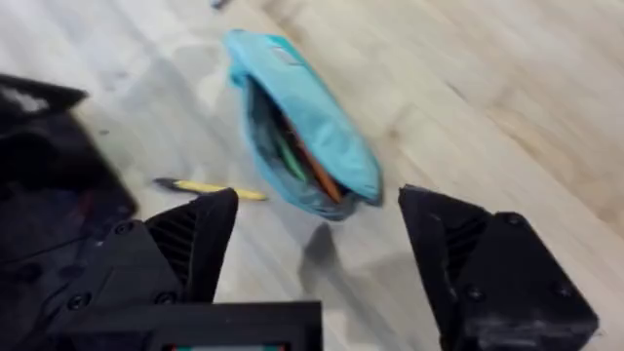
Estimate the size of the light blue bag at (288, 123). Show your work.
Real size ≈ 22.9 cm
Edge pixels: (226, 37), (352, 212)
Size in pixels = √((352 - 226)² + (212 - 37)²) = 216 px
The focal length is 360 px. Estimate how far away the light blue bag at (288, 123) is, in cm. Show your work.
Distance = focal length × real size / size in pixels = 360 × 22.9 / 216 = 38.2 cm
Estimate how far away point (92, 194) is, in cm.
45.6
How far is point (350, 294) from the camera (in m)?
0.385
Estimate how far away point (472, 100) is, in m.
0.394
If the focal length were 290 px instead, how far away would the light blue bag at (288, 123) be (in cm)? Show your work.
Distance = focal length × real size / size in pixels = 290 × 22.9 / 216 = 30.7 cm
